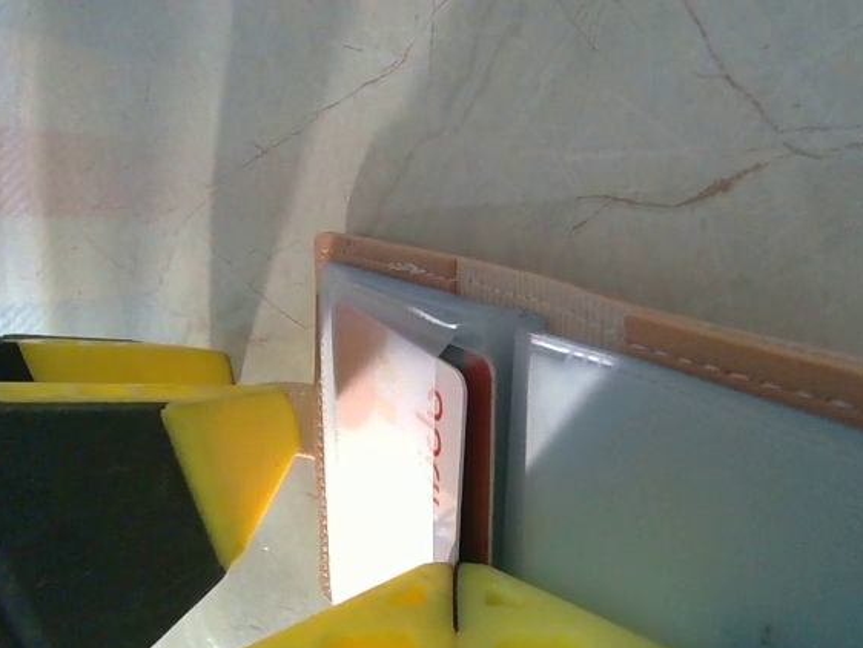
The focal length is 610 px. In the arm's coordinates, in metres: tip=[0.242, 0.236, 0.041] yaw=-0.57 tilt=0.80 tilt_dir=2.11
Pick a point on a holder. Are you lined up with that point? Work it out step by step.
Holder: pixel (759, 376)
Where the gripper would land if lowered straight down: (566, 535)
Error right in the picture ≈ 0.035 m
Error up in the picture ≈ 0.036 m
Picture right, in the arm's axes = (cos(yaw), sin(yaw)) = (cos(-0.57), sin(-0.57)) = (0.842, -0.540)
Picture up, in the arm's axes = (-sin(yaw), cos(yaw)) = (0.540, 0.842)
Move = error right × picture right + error up × picture up = 0.035 × (0.842, -0.540) + 0.036 × (0.540, 0.842) = (0.049, 0.011) m
Goal = tip + move = (0.242, 0.236) + (0.049, 0.011) = (0.291, 0.247) m
Length of the move = √(0.049² + 0.011²) = 0.050 m
Lined up (within 0.02 m)? 0.050 ≥ 0.02, so no
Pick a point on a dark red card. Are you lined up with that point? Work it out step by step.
Dark red card: pixel (481, 462)
Where the gripper would land if lowered straight down: (566, 535)
Error right in the picture ≈ 0.001 m
Error up in the picture ≈ 0.021 m
Picture right, in the arm's axes = (cos(yaw), sin(yaw)) = (cos(-0.57), sin(-0.57)) = (0.842, -0.540)
Picture up, in the arm's axes = (-sin(yaw), cos(yaw)) = (0.540, 0.842)
Move = error right × picture right + error up × picture up = 0.001 × (0.842, -0.540) + 0.021 × (0.540, 0.842) = (0.012, 0.017) m
Goal = tip + move = (0.242, 0.236) + (0.012, 0.017) = (0.254, 0.253) m
Length of the move = √(0.012² + 0.017²) = 0.021 m
Lined up (within 0.02 m)? 0.021 ≥ 0.02, so no
